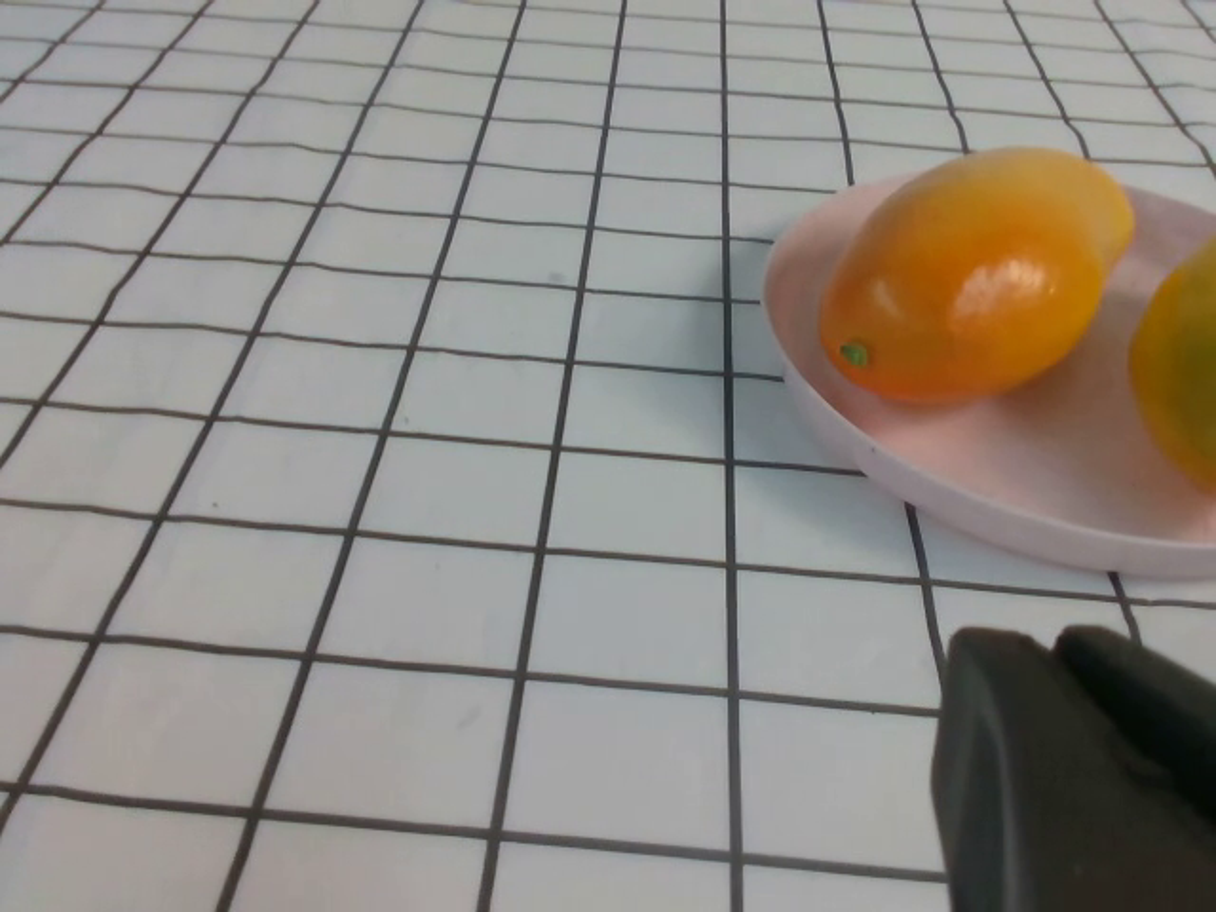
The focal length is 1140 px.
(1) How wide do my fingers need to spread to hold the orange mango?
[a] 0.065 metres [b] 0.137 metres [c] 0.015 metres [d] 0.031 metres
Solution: [a]
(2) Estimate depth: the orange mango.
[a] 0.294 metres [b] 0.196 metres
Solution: [a]
